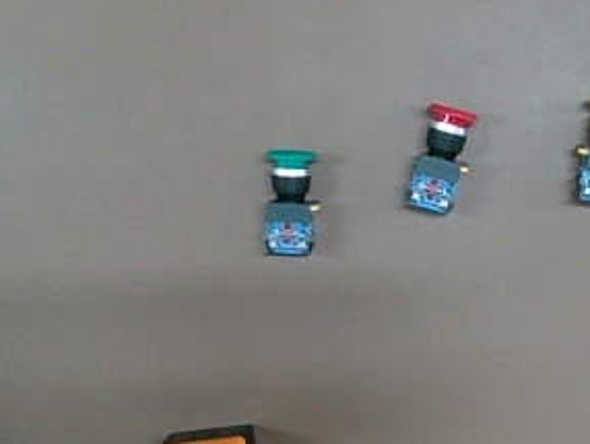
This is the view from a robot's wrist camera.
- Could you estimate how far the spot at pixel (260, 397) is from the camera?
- 0.650 m
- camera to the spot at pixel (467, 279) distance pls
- 0.613 m
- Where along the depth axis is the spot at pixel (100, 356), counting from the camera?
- 0.671 m
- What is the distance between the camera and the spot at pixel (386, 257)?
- 0.623 m
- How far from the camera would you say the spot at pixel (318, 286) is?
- 0.634 m
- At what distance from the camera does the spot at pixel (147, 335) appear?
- 0.663 m
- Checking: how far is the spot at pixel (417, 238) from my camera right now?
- 0.617 m
